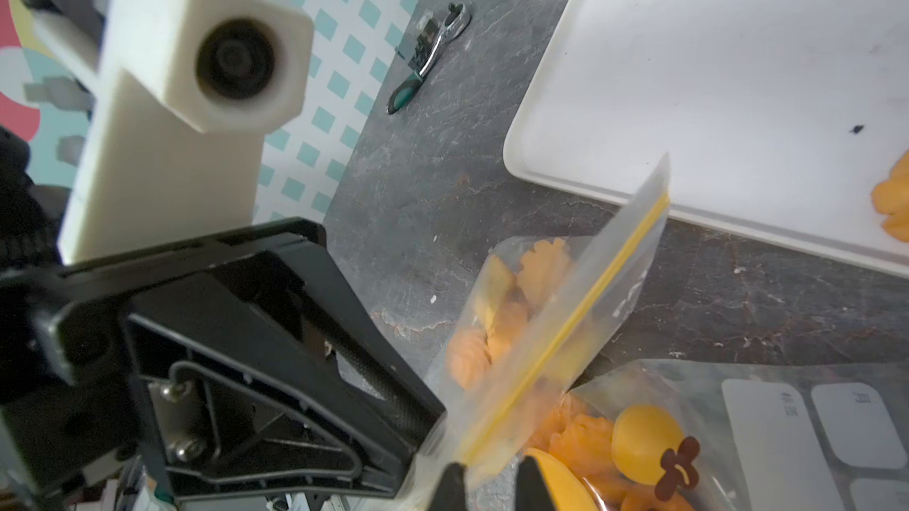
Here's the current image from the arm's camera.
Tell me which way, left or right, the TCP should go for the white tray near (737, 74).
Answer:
Right.
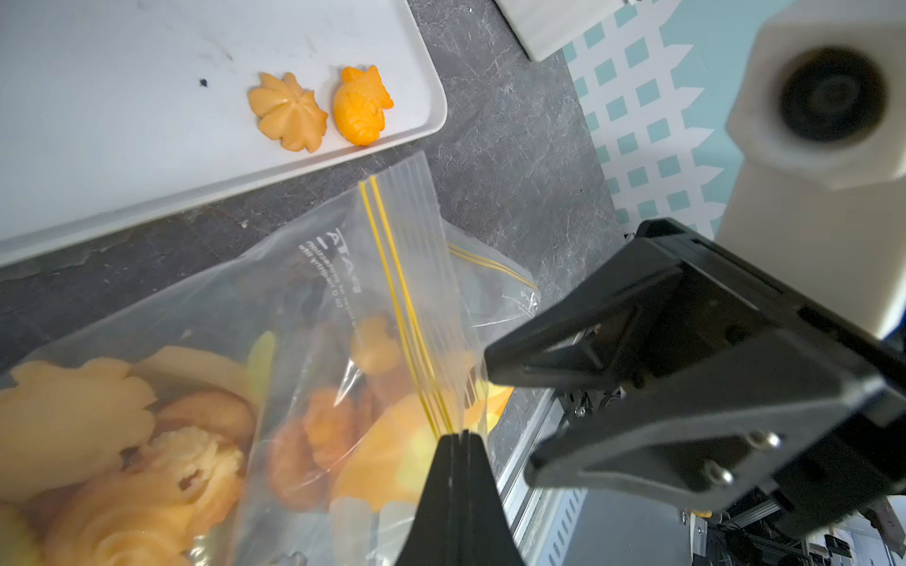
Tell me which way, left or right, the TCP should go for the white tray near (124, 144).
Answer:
Left.
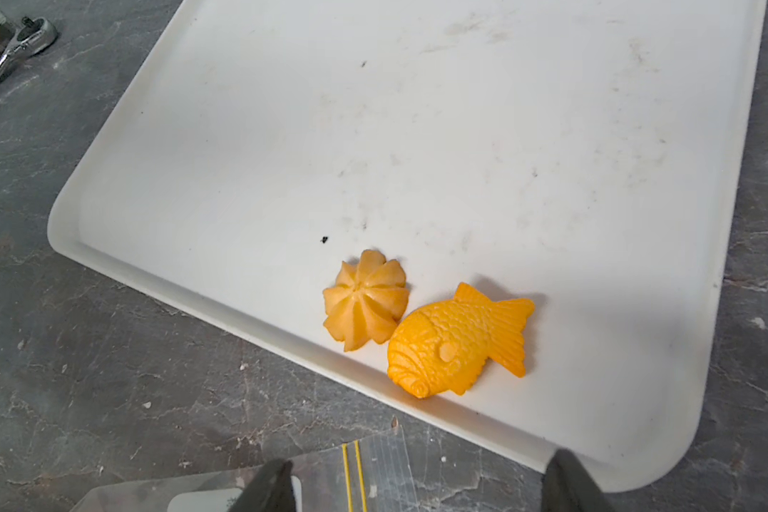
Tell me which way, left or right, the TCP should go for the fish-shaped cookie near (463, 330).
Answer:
Right.
